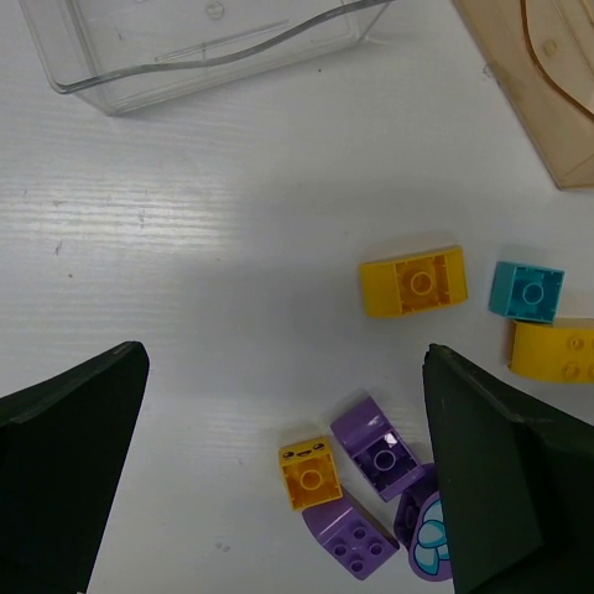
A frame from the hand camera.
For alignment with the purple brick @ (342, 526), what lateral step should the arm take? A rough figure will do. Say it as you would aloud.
right by four centimetres
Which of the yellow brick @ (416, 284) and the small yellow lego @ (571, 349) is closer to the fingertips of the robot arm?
the yellow brick
